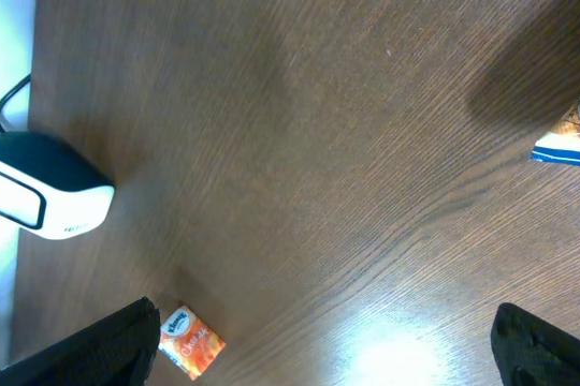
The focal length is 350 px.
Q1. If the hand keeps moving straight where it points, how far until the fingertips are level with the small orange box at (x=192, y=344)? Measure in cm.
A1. Approximately 24.0 cm

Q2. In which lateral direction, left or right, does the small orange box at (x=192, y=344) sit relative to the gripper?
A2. Left

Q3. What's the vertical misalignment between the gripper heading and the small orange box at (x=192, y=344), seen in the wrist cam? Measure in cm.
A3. Down by 28.0 cm

